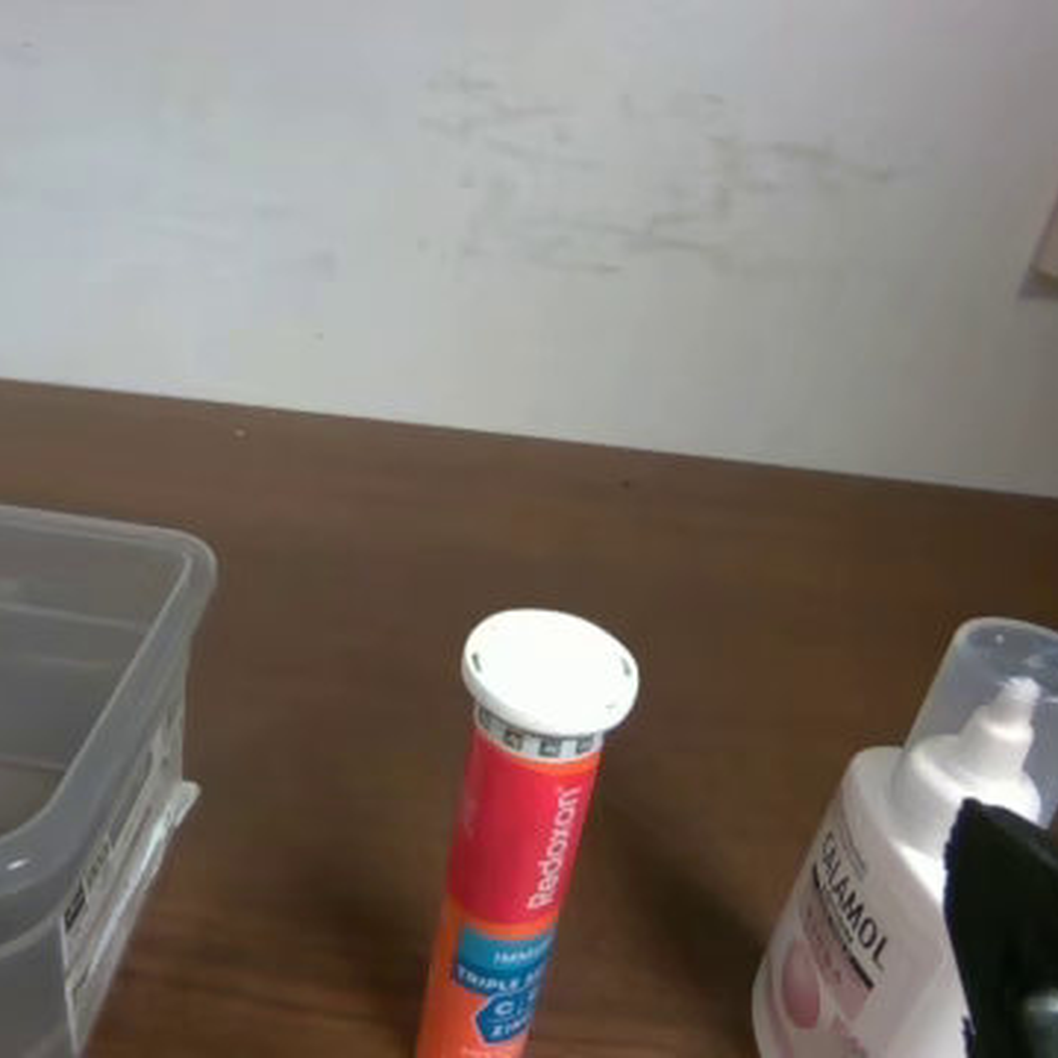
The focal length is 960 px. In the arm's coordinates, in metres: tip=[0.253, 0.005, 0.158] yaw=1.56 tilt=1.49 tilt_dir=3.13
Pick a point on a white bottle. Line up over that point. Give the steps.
White bottle: at (859, 994)
Going straight down, the gripper lands: below the image
Error right in the image ≈ 0.115 m
Error up in the image ≈ 0.074 m
Image right, in the arm's axes = (cos(yaw), sin(yaw)) = (cos(1.56), sin(1.56)) = (0.011, 1.000)
Image up, in the arm's axes = (-sin(yaw), cos(yaw)) = (-1.000, 0.011)
Move = error right × image right + error up × image up = 0.115 × (0.011, 1.000) + 0.074 × (-1.000, 0.011) = (-0.073, 0.116) m
Goal = tip + move = (0.253, 0.005) + (-0.073, 0.116) = (0.180, 0.121) m
Length of the move = √((-0.073)² + 0.116²) = 0.137 m
Lined up to begin with (within 0.02 m)? 0.137 ≥ 0.02, so no
